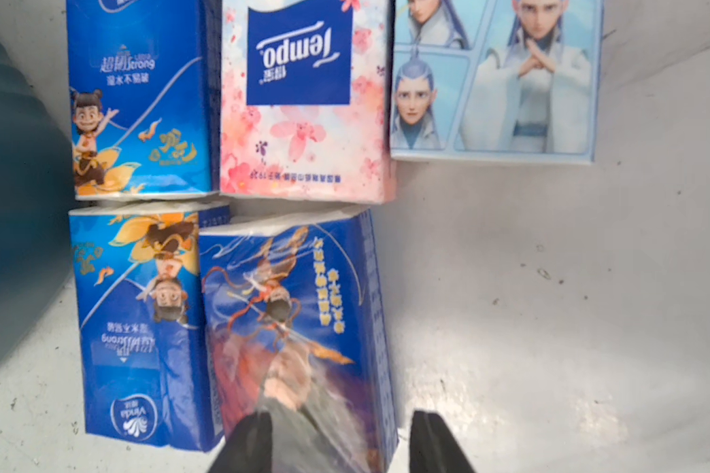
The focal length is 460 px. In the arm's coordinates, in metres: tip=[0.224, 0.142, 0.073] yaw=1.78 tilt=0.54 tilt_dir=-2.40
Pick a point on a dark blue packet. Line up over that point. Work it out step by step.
Dark blue packet: pixel (305, 323)
Spot straight below the gripper: (379, 368)
Offset right in the picture ≈ -0.021 m
Offset up in the picture ≈ 0.012 m
Picture right, in the arm's axes = (cos(yaw), sin(yaw)) = (cos(1.78), sin(1.78)) = (-0.208, 0.978)
Picture up, in the arm's axes = (-sin(yaw), cos(yaw)) = (-0.978, -0.208)
Move = offset right · picture right + offset up · picture up = -0.021 · (-0.208, 0.978) + 0.012 · (-0.978, -0.208) = (-0.007, -0.023) m
New position = tip + move = (0.224, 0.142) + (-0.007, -0.023) = (0.217, 0.119) m
Length of the move = √((-0.007)² + (-0.023)²) = 0.024 m
Lined up to begin with (within 0.02 m)? 0.024 ≥ 0.02, so no
